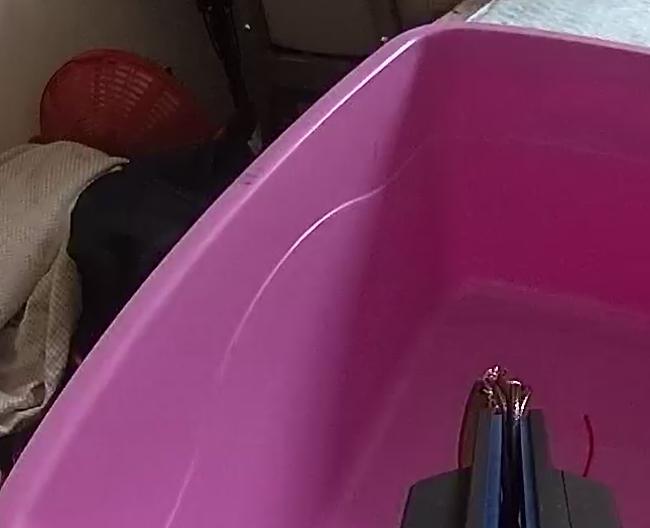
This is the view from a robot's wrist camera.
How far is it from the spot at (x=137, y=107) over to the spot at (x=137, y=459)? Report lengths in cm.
It's about 87.3 centimetres.

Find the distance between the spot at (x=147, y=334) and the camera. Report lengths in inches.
Roughly 7.8 inches.

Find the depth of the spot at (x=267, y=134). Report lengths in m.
1.228 metres from the camera.

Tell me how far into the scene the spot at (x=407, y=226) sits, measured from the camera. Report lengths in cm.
I'd say 35.7 centimetres.

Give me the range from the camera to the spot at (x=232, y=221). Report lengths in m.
Its depth is about 0.230 metres.

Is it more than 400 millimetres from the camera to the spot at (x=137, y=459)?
No

